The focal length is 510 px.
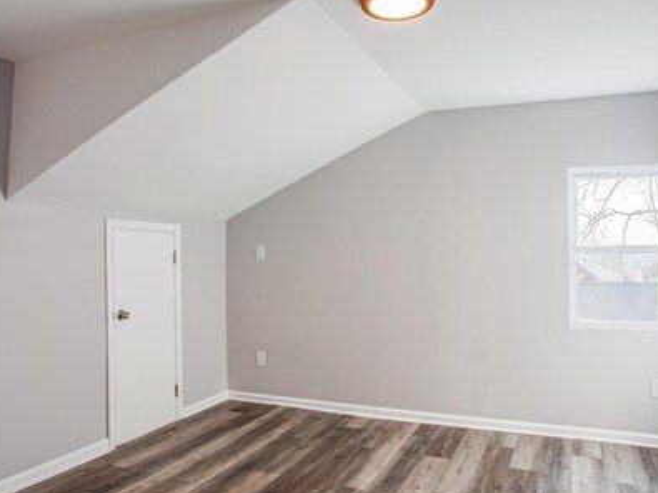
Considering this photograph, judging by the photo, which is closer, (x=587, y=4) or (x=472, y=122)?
(x=587, y=4)

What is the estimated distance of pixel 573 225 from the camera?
141 inches

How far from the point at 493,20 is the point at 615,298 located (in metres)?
2.17

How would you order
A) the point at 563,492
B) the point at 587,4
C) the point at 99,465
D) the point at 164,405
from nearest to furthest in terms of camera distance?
the point at 587,4, the point at 563,492, the point at 99,465, the point at 164,405

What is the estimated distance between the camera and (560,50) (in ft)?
9.04

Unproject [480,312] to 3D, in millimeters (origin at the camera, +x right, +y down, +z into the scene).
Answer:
(1149, 497, 3775)

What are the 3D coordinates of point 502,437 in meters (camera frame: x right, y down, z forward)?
(1.25, 1.37, 3.56)

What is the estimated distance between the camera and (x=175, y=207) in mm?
3956

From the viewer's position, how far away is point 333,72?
2973 millimetres

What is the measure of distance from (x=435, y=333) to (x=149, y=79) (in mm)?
2630

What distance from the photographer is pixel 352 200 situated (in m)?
4.22

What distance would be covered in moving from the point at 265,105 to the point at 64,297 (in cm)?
171

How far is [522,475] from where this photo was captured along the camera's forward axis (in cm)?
293

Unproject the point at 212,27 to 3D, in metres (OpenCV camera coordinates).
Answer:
(-0.54, -1.02, 2.46)

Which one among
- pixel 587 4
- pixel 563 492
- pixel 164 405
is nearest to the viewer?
pixel 587 4

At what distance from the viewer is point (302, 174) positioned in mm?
4317

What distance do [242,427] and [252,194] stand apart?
1.86 m

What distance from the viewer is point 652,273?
340 cm

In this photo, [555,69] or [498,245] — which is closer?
[555,69]

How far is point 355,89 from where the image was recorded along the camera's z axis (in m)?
3.25

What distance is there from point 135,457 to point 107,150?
1.95 metres

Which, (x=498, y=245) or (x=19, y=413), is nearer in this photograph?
(x=19, y=413)

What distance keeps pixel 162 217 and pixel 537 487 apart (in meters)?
3.16
